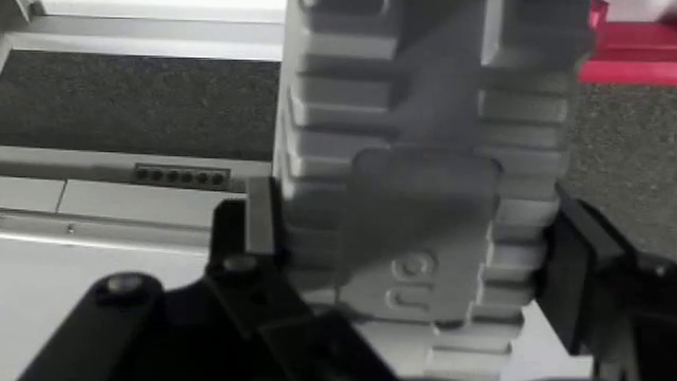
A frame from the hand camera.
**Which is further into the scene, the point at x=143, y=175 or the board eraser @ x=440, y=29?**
the point at x=143, y=175

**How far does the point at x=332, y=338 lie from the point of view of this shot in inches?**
4.1 in

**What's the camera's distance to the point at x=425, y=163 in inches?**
5.8 in

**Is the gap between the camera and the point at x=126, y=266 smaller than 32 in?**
yes

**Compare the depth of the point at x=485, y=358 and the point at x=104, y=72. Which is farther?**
the point at x=104, y=72

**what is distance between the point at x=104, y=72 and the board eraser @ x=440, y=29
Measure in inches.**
65.8 in

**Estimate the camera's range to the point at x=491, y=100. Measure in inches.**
5.7 in

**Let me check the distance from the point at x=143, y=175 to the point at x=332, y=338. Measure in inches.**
72.0 in

